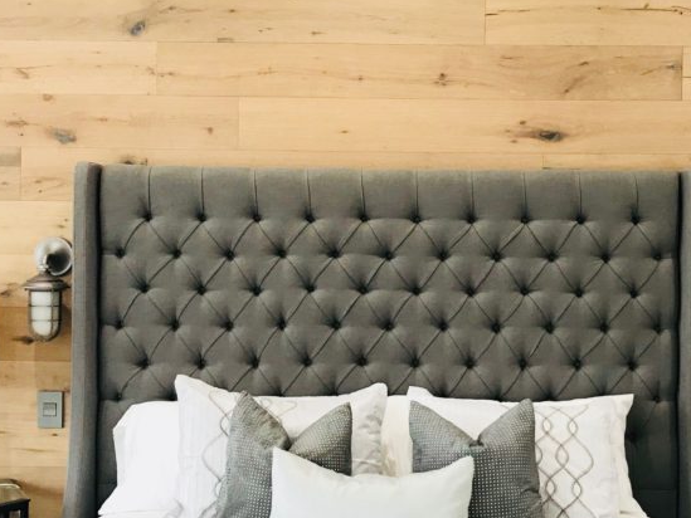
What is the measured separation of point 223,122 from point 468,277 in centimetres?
88

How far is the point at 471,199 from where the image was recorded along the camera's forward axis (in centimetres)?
295

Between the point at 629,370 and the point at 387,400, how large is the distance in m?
0.72

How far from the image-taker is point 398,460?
2.70 metres

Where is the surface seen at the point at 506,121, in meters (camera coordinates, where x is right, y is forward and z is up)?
(0.49, 3.05, 0.42)

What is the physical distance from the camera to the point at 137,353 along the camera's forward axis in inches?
118

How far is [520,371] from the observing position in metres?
2.92

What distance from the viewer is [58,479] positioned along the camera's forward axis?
3.14 metres

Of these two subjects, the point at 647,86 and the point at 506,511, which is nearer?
the point at 506,511

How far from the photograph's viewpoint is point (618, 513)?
105 inches

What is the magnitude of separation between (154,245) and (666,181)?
4.91 feet

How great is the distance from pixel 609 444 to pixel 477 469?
1.54 feet

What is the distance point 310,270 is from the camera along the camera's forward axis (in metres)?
2.96

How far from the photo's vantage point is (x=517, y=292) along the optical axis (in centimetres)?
294

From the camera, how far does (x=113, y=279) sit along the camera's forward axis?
300 centimetres

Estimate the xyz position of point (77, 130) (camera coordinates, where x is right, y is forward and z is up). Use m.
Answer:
(-0.81, 3.13, 0.39)

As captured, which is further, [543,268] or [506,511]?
[543,268]

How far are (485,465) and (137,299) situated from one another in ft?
3.75

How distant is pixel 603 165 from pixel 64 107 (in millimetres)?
1638

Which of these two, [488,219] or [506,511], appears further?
[488,219]

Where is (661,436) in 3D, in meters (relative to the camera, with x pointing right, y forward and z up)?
(0.91, 2.90, -0.51)
